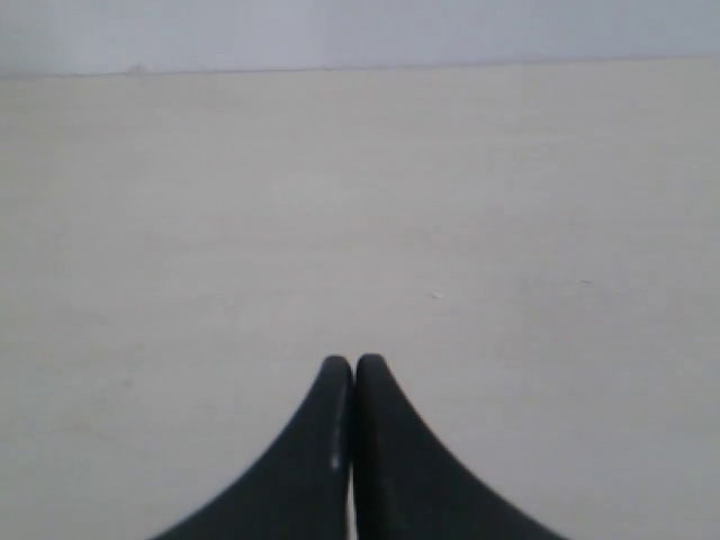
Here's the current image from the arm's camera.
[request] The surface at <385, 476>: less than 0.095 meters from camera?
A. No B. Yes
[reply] B. Yes
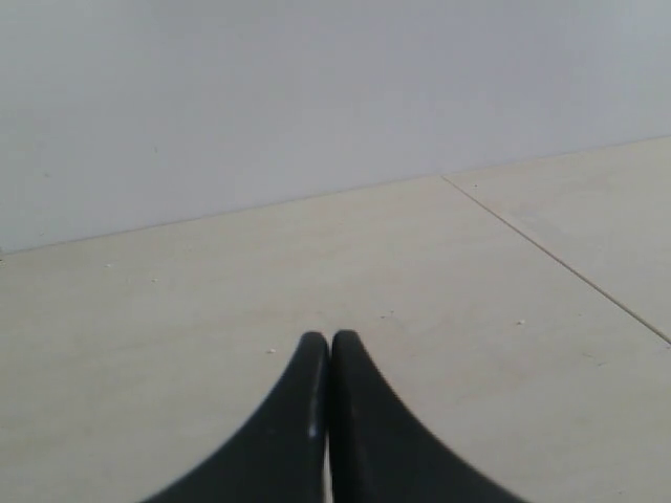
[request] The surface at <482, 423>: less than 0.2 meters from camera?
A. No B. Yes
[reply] A. No
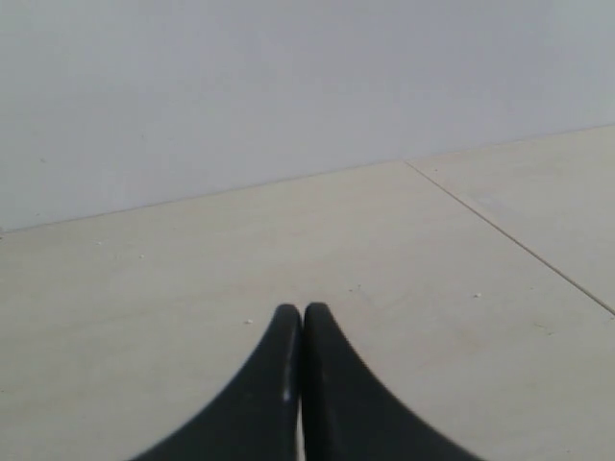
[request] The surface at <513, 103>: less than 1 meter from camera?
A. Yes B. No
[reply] A. Yes
